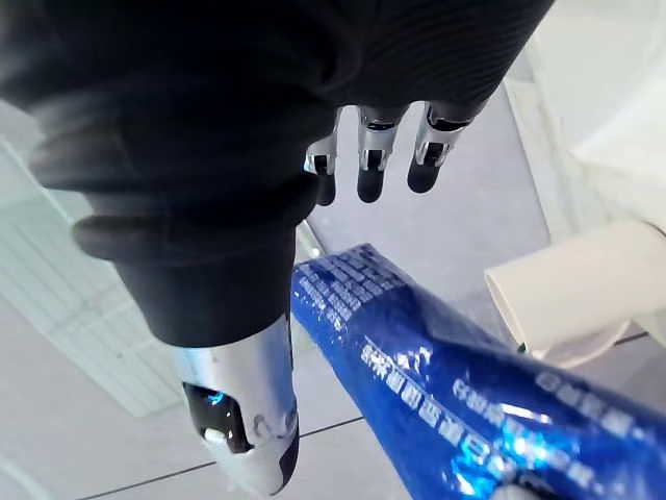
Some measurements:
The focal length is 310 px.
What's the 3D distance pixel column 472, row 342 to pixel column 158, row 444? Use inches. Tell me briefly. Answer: Roughly 33.6 inches in a straight line.
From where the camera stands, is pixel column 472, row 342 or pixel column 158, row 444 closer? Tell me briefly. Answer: Pixel column 472, row 342, by the look of it.
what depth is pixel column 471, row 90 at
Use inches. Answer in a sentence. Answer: The camera is 3.1 inches from pixel column 471, row 90.
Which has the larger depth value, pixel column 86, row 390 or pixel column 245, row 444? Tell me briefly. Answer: Farther: pixel column 86, row 390
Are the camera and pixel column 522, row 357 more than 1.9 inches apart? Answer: yes
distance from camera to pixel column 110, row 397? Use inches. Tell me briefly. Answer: Around 26.2 inches.
